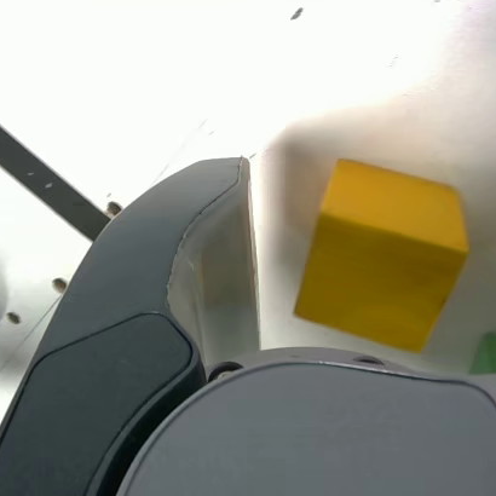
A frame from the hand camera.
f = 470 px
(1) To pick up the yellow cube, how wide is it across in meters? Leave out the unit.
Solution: 0.039
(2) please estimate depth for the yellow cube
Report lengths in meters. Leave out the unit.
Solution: 0.128
